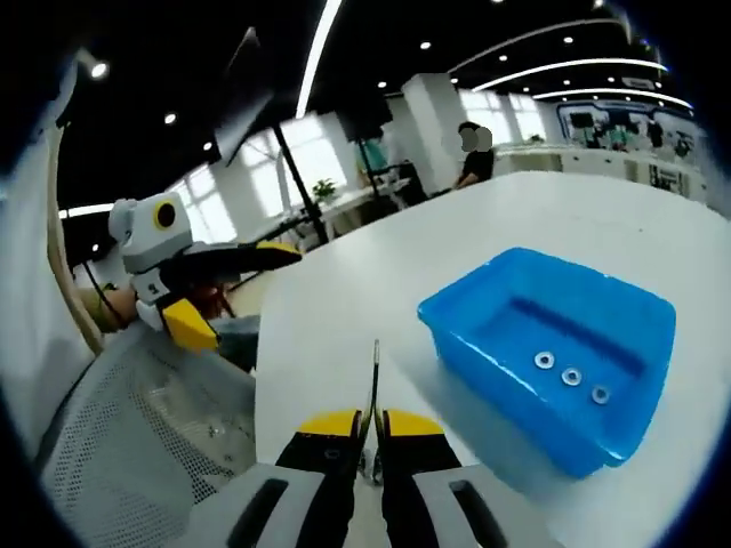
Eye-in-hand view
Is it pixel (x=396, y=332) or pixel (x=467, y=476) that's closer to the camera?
Pixel (x=467, y=476).

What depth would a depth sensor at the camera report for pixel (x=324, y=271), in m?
0.494 m.

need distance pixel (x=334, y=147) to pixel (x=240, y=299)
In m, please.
3.034 m.

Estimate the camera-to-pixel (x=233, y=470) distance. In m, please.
0.143 m.

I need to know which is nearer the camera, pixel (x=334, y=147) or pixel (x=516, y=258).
Pixel (x=516, y=258).

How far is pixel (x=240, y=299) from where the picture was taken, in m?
3.319 m.

